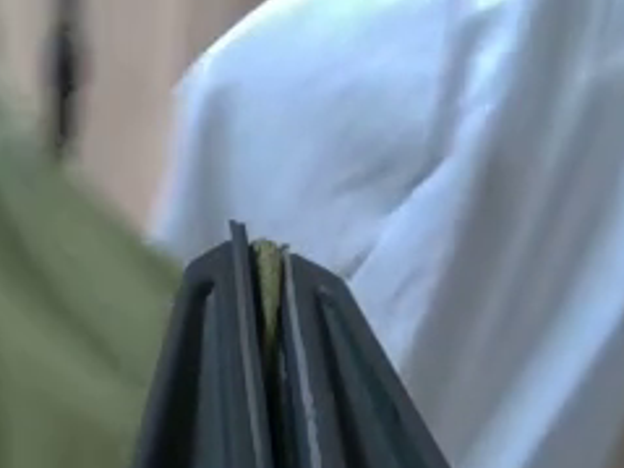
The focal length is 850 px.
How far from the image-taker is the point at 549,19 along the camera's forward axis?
473 millimetres

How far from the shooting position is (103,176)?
0.99 meters

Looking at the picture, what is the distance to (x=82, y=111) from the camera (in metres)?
0.95

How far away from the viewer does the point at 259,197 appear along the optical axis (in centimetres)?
41.0

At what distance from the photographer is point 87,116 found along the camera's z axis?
37.54 inches

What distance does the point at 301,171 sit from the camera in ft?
1.34

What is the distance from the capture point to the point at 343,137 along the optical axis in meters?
0.41

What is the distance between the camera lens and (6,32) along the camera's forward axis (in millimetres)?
1009
